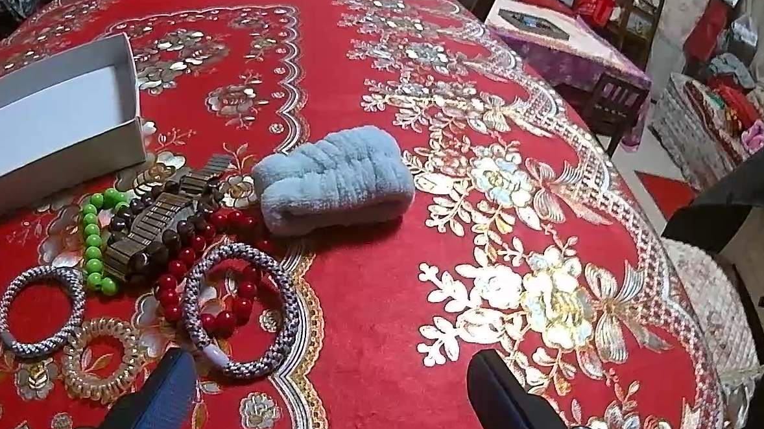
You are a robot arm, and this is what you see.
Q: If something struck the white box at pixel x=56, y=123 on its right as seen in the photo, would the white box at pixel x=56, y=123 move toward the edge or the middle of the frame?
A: the edge
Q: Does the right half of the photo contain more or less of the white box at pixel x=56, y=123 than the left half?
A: less
